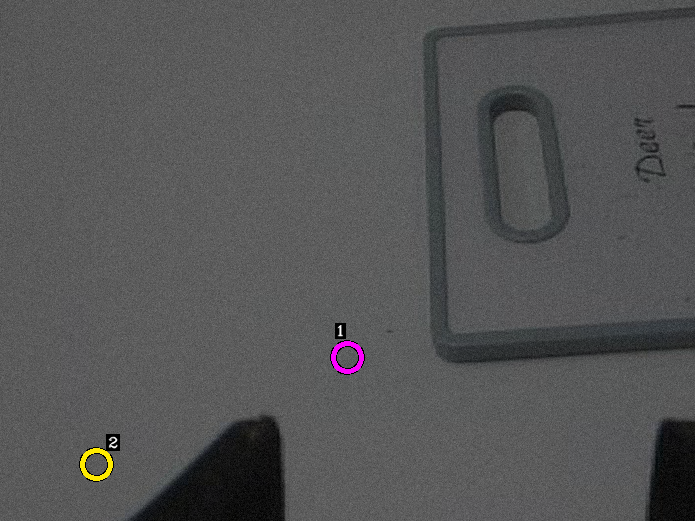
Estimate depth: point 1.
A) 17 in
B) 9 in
A

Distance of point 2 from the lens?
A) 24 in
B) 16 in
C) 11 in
B

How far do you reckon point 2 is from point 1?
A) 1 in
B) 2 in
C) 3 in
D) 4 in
D

